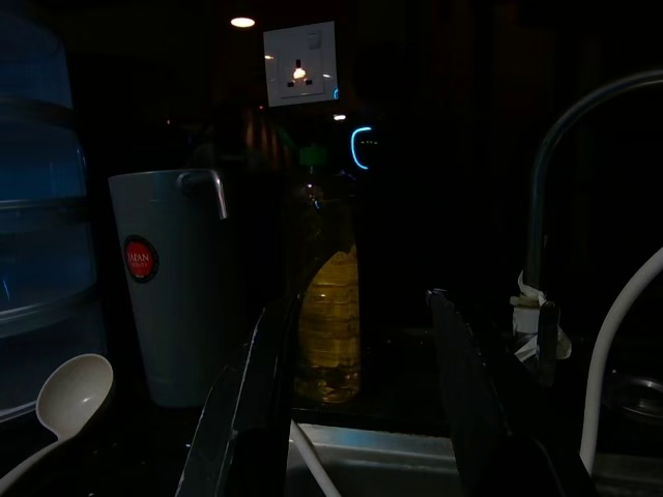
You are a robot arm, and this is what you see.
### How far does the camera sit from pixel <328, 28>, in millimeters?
It's about 446 millimeters away.

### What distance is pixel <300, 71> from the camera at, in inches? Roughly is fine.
About 18 inches from the camera.

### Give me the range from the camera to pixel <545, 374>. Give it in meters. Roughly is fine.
0.34 meters.

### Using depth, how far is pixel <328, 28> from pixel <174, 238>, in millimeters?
It's about 275 millimeters.

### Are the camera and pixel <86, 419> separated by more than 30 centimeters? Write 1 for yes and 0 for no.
1

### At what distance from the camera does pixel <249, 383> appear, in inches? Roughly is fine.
3 inches from the camera.

